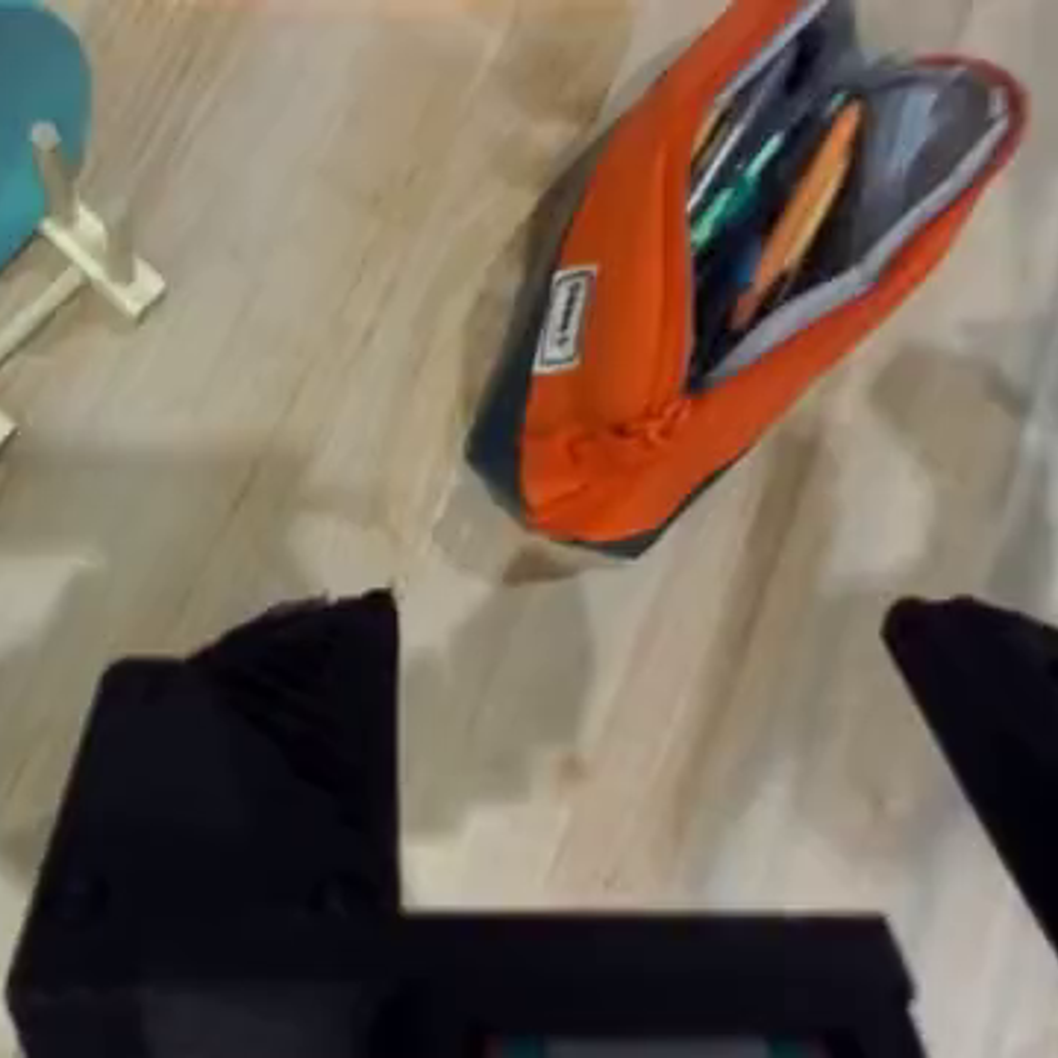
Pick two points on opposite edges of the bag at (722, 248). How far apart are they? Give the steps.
Real span ≈ 22.6 cm
Edge pixels: (491, 492), (902, 59)
Span in the image = √((902 - 491)² + (492 - 59)²) = 597 px
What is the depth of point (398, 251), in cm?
39.4
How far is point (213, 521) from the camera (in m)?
0.37
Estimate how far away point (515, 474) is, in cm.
37.9
